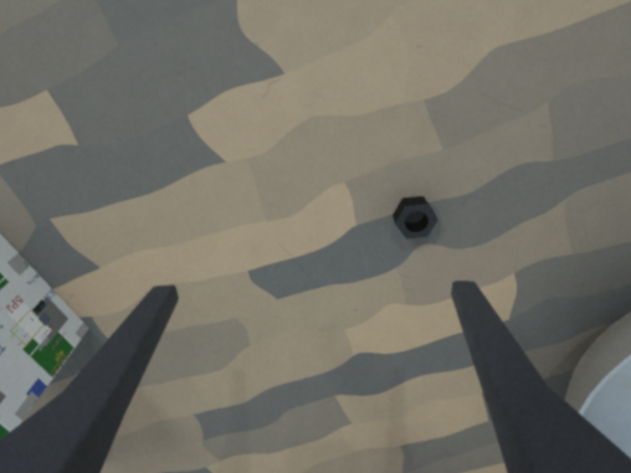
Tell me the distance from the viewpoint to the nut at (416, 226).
The depth is 224 mm.
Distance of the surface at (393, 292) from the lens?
251 mm from the camera.
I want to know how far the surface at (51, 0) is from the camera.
180 mm, roughly.
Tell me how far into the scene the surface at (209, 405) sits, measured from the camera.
Depth: 302 mm.
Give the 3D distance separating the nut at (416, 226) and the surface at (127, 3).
The distance is about 168 mm.
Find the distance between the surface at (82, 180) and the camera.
Maybe 220 mm.
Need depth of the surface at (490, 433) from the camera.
It's roughly 313 mm from the lens.
